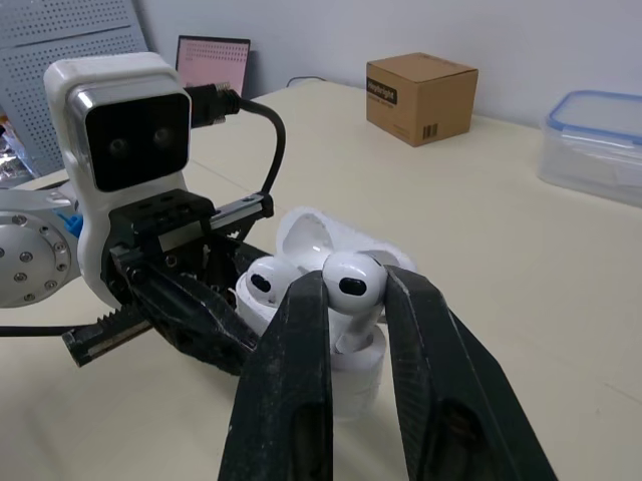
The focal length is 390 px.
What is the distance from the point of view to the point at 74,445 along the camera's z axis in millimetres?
254

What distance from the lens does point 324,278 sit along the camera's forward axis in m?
0.095

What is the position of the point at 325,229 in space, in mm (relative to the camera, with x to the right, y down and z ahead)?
(1, -5, 142)

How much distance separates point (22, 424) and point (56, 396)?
2.4 cm

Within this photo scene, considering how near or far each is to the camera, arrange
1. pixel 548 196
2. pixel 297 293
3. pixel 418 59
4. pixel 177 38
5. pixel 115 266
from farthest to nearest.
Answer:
1. pixel 177 38
2. pixel 418 59
3. pixel 548 196
4. pixel 115 266
5. pixel 297 293

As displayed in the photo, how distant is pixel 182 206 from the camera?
169 millimetres

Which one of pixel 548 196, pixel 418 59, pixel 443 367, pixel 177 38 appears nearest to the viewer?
pixel 443 367

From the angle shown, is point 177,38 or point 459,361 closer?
point 459,361

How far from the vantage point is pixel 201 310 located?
124mm

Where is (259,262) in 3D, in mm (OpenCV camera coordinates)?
(-21, 6, 132)

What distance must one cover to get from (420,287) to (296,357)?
3.2 cm

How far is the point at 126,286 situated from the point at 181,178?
0.172 ft

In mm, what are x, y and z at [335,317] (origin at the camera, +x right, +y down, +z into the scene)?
(3, 19, 102)

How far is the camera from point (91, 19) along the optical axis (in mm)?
1103

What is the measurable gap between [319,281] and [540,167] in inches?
17.84

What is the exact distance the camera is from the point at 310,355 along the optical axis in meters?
0.065

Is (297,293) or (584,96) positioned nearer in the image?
(297,293)

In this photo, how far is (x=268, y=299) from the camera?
0.125 metres

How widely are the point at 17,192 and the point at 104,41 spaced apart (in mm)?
1199

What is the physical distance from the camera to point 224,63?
3.244 ft

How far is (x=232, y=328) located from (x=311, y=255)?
0.042 m

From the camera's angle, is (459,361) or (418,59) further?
(418,59)

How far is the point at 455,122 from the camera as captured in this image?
1.843 ft
